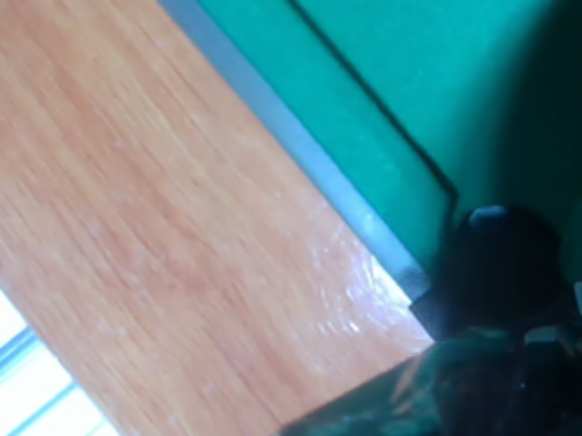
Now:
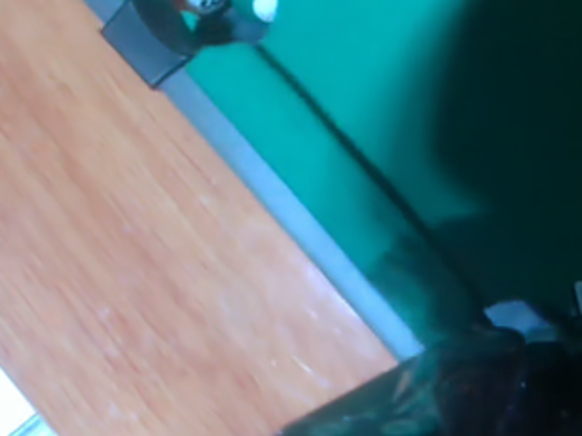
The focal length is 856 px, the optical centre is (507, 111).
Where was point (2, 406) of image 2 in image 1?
out of view
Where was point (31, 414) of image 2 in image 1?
[22, 328]
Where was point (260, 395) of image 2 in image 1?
[248, 311]
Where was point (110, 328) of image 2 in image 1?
[102, 242]
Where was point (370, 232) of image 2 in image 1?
[348, 127]
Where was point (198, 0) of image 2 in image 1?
out of view
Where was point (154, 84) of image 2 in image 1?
out of view
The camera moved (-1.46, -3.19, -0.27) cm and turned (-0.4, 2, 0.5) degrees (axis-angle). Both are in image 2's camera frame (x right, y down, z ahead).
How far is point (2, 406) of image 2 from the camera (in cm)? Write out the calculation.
Same point in image 1: out of view, so can't triangulate
Depth by eye ≈ 31.2 cm
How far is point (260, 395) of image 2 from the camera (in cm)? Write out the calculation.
Same point in image 1: (248, 311)
Lens distortion: small
Corrected for the turn = (248, 311) rotated by (0.4, -2, -0.5) degrees = (217, 309)
Shift in y = 309 − 395 = -86 px
Pixels from centre = 309 − 111 = 198 px
Depth = (focal length × move down − pixels from centre × move ahead) ÷ shift = (856 × (-3.19) − 198 × (-0.27)) ÷ (-86) = (-2730.64 − (-53.46)) ÷ (-86) = -2677.18 ÷ (-86) = 31.1 cm
